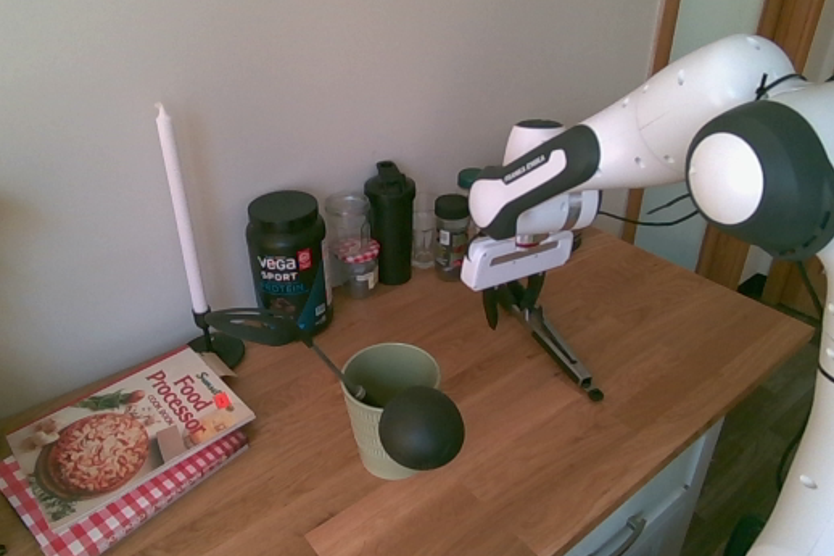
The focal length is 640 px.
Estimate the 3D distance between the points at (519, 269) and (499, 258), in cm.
5.0
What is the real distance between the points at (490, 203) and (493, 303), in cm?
26.1
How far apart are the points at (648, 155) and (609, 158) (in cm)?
4.1
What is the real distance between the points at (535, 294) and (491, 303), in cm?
9.1
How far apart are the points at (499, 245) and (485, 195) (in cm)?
16.3
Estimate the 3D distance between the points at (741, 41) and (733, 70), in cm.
3.1
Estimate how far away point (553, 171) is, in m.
0.702
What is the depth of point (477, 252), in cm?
95.5
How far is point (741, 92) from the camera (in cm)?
52.0
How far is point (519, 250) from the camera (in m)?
0.990
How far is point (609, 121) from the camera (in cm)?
65.1
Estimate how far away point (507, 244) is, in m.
0.968
